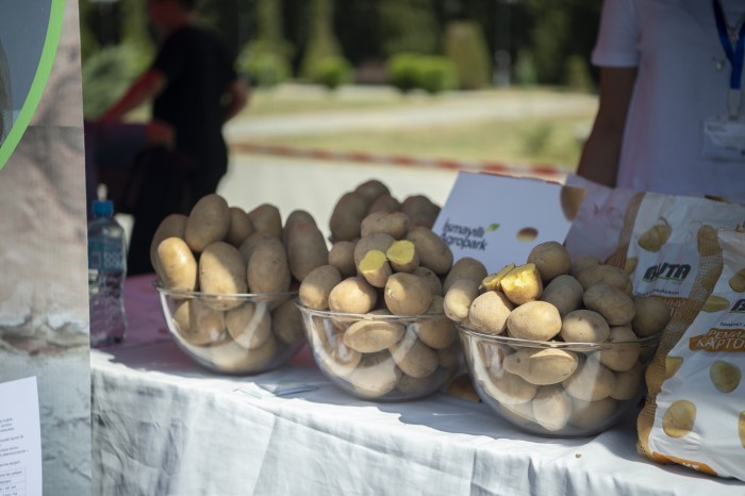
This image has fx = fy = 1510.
The 3D distance between the potato located at (x=542, y=365) and the glass bowl of potato located at (x=560, y=380) comes to 0.03 m.
The plastic water bottle located at (x=106, y=276) is more remote from the camera than point (x=326, y=317) by 0.46 m.
From the lens, the white sign card located at (x=505, y=217) is about 2.30 m away.
The distance from the camera to the bowl rim located at (x=556, y=343) is 1.75 m.
